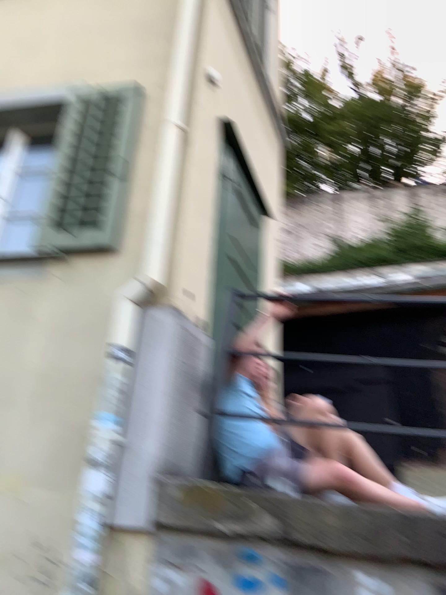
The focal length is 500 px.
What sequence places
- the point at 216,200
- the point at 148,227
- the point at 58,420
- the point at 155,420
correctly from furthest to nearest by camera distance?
the point at 216,200 > the point at 148,227 > the point at 58,420 > the point at 155,420

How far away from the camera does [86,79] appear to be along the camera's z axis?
3424 mm

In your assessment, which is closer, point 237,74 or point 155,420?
point 155,420

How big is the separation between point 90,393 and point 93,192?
3.81 ft

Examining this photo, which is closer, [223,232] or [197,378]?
[197,378]

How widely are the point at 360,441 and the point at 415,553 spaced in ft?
3.83

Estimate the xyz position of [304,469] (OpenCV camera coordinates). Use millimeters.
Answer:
(377, 818, 2273)

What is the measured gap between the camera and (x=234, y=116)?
12.1 ft

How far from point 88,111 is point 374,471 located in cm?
282

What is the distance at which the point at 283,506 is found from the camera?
6.20 ft

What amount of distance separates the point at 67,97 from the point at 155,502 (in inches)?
105

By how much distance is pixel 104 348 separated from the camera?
7.82 feet

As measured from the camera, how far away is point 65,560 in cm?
201

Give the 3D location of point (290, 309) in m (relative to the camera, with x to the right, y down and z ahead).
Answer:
(0.35, 0.09, 2.52)

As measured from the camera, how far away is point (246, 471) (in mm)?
2441

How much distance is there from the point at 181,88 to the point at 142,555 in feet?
8.35

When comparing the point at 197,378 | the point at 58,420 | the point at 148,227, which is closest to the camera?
the point at 58,420

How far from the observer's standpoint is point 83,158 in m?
2.97

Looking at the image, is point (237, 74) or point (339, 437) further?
point (237, 74)

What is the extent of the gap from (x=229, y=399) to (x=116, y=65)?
94.8 inches

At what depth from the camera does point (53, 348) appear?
97.1 inches

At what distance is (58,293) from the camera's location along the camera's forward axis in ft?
8.59

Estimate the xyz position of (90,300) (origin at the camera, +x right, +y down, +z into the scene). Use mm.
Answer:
(-678, 44, 2551)
